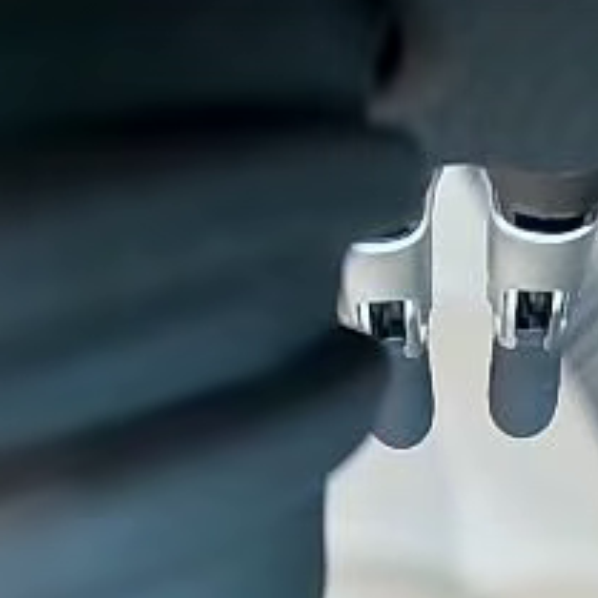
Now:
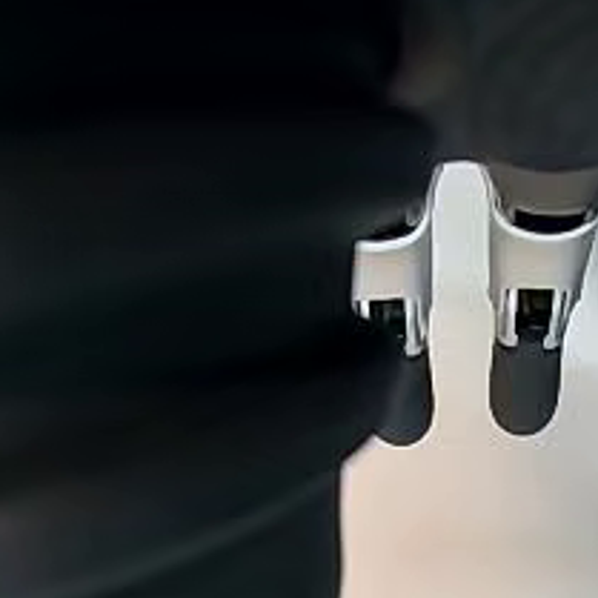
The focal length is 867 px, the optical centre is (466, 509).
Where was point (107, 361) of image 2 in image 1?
on the gripper
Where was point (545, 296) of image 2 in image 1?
on the gripper
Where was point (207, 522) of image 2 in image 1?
on the gripper
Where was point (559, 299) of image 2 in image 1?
on the gripper
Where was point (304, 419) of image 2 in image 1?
on the gripper
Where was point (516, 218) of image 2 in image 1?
on the gripper
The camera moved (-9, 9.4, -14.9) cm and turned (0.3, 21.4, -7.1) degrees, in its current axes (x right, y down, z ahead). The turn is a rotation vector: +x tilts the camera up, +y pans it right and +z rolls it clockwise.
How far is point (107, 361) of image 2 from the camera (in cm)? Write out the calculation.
Same point in image 1: it moves with the camera, so can't triangulate
Depth ~ 5.5 cm
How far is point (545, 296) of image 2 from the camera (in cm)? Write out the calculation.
Same point in image 1: it moves with the camera, so can't triangulate
Depth ~ 15.6 cm
